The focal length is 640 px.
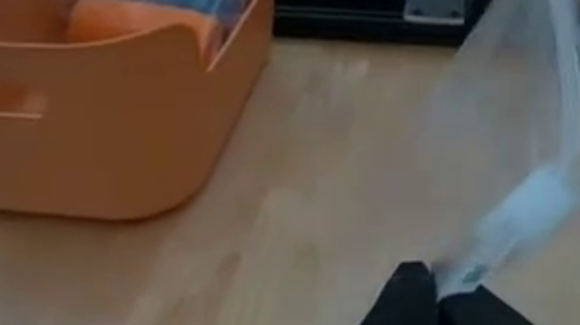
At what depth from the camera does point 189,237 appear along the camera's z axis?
362 mm

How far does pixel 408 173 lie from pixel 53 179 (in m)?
0.202

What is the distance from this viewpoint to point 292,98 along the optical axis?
1.553 feet

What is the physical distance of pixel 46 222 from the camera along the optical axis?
14.97 inches

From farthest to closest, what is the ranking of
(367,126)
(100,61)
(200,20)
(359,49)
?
(359,49), (200,20), (367,126), (100,61)

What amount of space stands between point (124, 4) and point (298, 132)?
164 millimetres

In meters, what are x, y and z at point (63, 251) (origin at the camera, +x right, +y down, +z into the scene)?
(-0.121, 0.049, 0.361)

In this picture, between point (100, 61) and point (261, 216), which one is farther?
point (261, 216)

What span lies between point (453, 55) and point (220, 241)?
267mm

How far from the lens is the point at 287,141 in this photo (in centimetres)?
43.0

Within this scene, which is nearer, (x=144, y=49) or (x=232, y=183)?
(x=144, y=49)

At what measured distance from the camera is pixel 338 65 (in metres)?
0.508

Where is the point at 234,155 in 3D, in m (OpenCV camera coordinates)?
(-0.035, -0.004, 0.421)

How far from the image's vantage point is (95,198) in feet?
1.171

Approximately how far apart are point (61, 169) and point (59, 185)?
1.4cm

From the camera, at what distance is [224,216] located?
37.4 cm

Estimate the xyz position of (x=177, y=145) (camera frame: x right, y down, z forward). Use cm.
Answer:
(-5.9, -0.9, 35.0)

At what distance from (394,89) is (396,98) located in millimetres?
13

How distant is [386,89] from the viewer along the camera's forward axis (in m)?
0.476

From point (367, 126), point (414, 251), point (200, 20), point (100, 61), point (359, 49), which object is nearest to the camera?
point (100, 61)

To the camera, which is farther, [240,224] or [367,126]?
[367,126]

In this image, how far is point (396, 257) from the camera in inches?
13.23
